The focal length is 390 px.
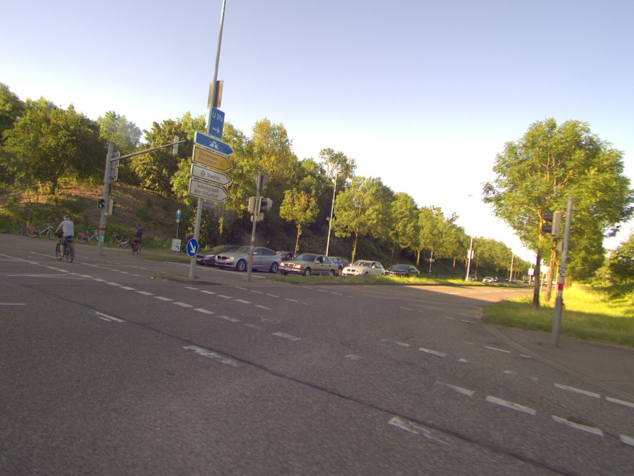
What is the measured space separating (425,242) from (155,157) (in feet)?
139

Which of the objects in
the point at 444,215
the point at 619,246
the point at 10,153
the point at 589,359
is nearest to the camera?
the point at 589,359

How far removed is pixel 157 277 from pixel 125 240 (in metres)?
19.0

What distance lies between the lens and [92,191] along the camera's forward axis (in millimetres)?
37885

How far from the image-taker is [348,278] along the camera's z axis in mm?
22505

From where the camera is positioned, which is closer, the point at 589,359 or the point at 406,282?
the point at 589,359

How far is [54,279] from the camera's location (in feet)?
30.2

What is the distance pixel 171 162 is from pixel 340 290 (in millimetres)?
33926

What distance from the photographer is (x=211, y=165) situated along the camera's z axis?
12.8m

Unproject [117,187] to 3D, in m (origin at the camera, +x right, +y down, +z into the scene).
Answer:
(-21.25, -5.13, 40.81)

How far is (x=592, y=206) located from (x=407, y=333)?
1150 cm

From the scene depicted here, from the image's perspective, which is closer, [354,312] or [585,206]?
[354,312]

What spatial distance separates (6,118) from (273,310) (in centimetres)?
4880

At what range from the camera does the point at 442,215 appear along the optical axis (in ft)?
254

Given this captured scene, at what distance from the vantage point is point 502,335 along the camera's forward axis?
1065cm

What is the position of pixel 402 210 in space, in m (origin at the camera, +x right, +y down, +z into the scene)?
(12.08, -3.76, 56.00)

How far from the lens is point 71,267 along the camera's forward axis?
12.7 meters

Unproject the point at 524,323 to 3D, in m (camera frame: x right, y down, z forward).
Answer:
(6.50, 2.60, 12.55)

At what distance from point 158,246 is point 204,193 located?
22.7 m

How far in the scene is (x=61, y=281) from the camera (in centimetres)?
913

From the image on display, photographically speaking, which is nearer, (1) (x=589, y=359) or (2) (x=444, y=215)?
(1) (x=589, y=359)

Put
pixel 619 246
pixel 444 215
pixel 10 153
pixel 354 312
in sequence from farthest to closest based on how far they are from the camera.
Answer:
1. pixel 444 215
2. pixel 619 246
3. pixel 10 153
4. pixel 354 312

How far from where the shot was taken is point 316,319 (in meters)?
8.84
